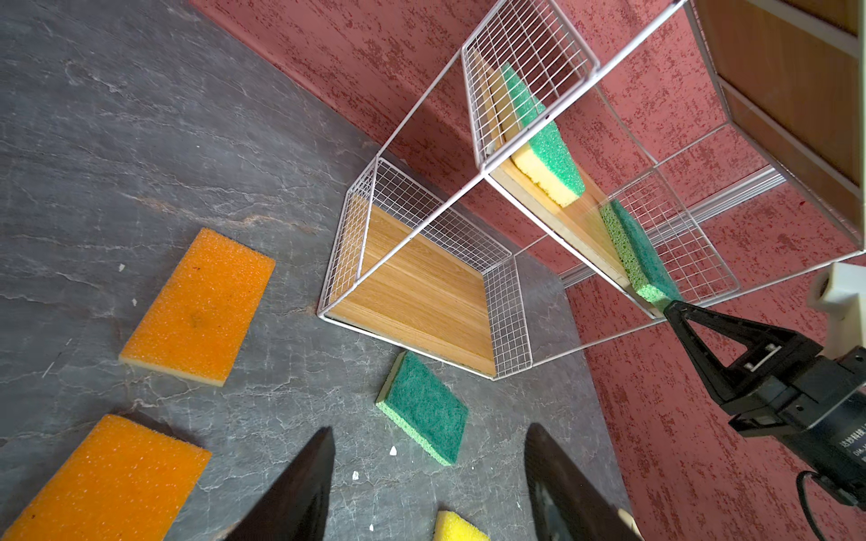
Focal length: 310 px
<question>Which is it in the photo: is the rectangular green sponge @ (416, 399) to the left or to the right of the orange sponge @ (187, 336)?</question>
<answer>right</answer>
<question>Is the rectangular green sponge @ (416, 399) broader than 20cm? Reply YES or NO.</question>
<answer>NO</answer>
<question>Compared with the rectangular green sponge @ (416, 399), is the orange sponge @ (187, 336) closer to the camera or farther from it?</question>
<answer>closer</answer>
